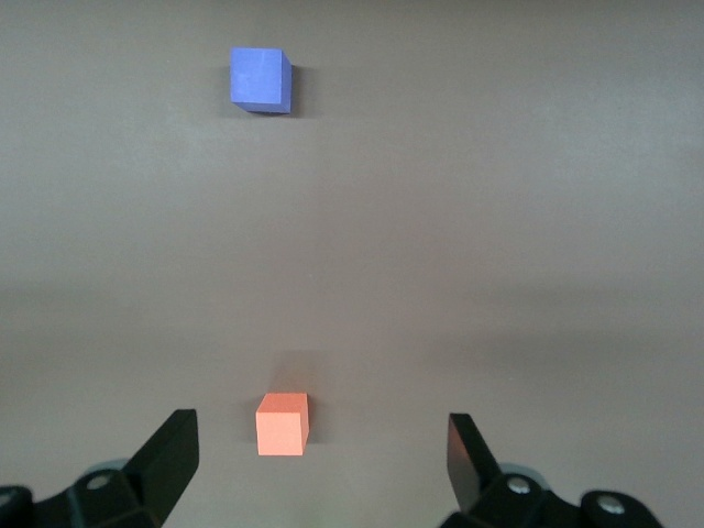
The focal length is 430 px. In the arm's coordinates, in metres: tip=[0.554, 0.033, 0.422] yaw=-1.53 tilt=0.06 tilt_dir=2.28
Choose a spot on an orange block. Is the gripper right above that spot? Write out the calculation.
Orange block: at (281, 424)
Spot straight below the gripper: (357, 262)
Gap right in the picture ~ -0.104 m
Gap up in the picture ~ -0.210 m
Picture right, in the arm's axes = (cos(yaw), sin(yaw)) = (cos(-1.53), sin(-1.53)) = (0.041, -0.999)
Picture up, in the arm's axes = (-sin(yaw), cos(yaw)) = (0.999, 0.041)
Move = gap right * picture right + gap up * picture up = -0.104 * (0.041, -0.999) + (-0.210) * (0.999, 0.041) = (-0.214, 0.095) m
Target = tip + move = (0.554, 0.033) + (-0.214, 0.095) = (0.340, 0.128) m
Distance to move = sqrt((-0.214)**2 + 0.095**2) = 0.234 m
Lined up (within 0.02 m)? 0.234 >= 0.02, so no
